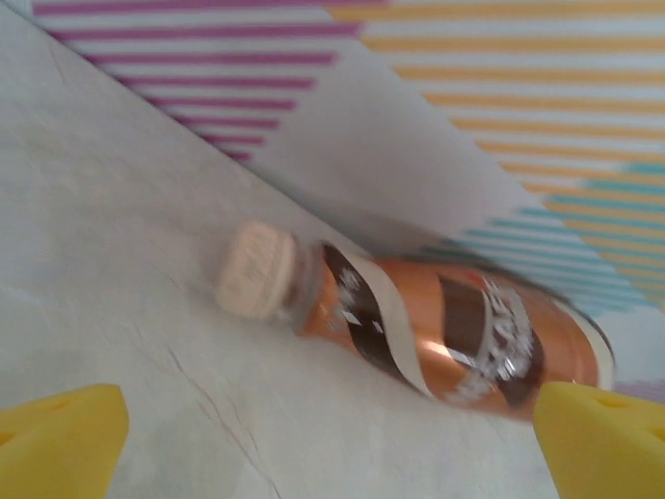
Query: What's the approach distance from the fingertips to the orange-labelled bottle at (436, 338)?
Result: about 0.045 m
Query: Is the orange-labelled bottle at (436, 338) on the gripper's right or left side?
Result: right
